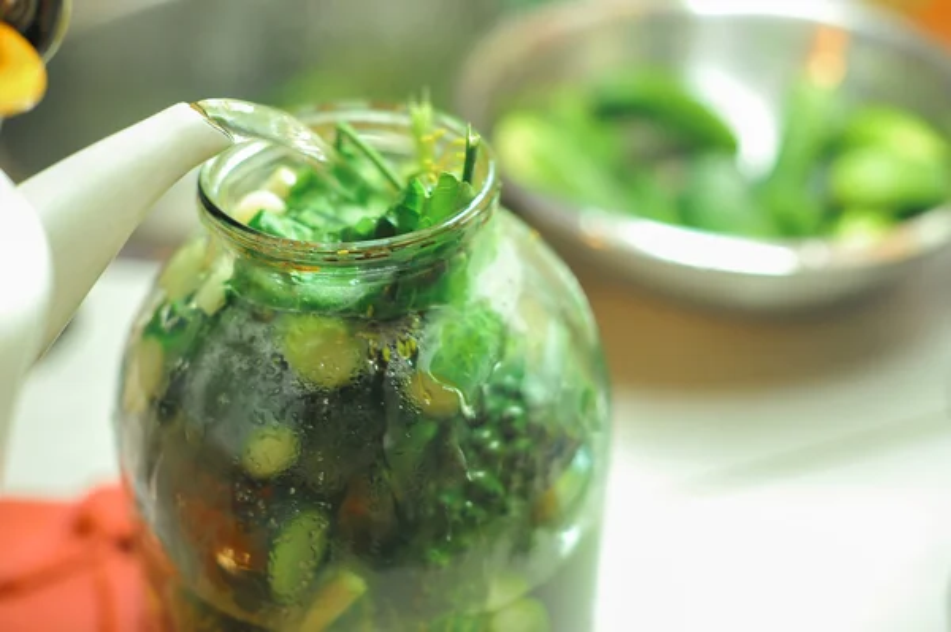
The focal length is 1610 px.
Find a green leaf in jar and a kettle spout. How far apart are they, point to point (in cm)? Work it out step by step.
Green leaf in jar: pixel (466, 347), depth ≈ 48.3 cm
Kettle spout: pixel (111, 198), depth ≈ 44.6 cm
Gap across the image ≈ 10.7 cm
Depth gap = 48.3 − 44.6 = 3.7 cm
Total distance = √(gap across the image² + depth gap²) = √(10.7² + 3.7²) = 11.3 cm
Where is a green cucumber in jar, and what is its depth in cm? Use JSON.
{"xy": [297, 555], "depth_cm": 47.3}
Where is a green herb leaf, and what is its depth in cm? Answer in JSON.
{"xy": [281, 227], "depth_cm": 47.2}
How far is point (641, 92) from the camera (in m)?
0.965
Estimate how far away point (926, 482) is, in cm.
70.0
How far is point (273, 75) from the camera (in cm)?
111.6
